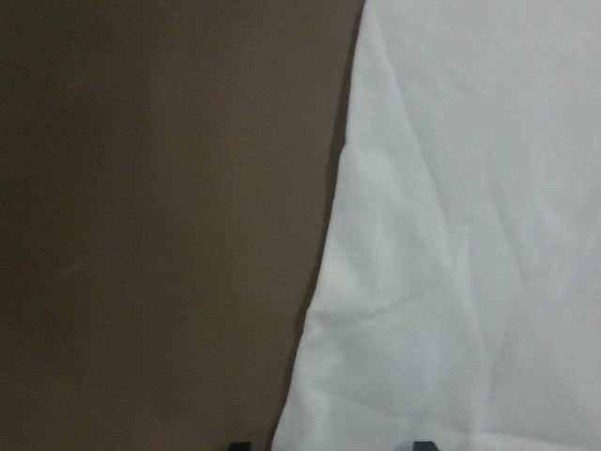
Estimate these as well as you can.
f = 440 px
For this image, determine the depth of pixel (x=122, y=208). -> 14.6 centimeters
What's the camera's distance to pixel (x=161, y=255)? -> 14.7 centimeters
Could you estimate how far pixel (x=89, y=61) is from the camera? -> 14.6 centimeters
